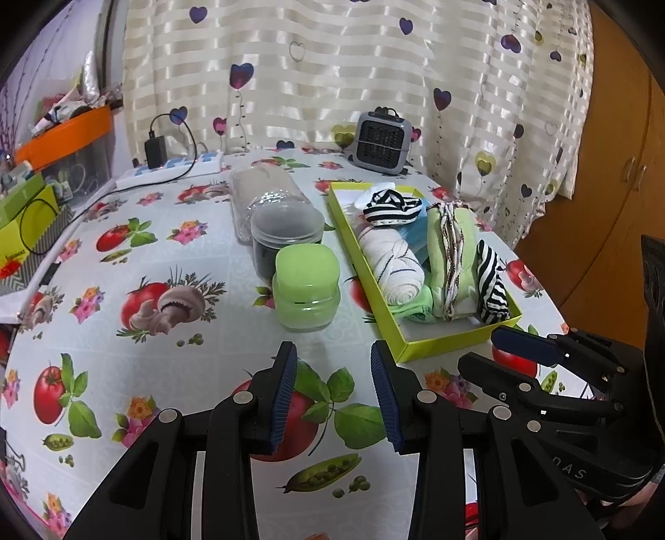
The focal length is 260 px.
more remote of the rounded lid at column 308, row 268 and the small grey heater at column 382, row 143	the small grey heater
the rounded lid at column 308, row 268 real width	47 millimeters
depth at the box at column 414, row 345	184 millimeters
